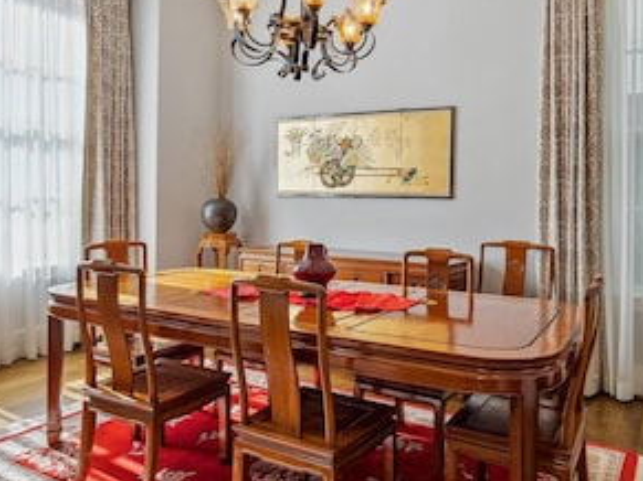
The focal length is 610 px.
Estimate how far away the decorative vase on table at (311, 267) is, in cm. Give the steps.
Endpoints: (295, 262), (335, 274)
Physical size ≈ 18.4 cm
Size in the image = √((335 − 295)² + (274 − 262)²) = 42 px
Depth = focal length × physical size ÷ size in the image = 610 × 18.4 ÷ 42 = 267.2 cm
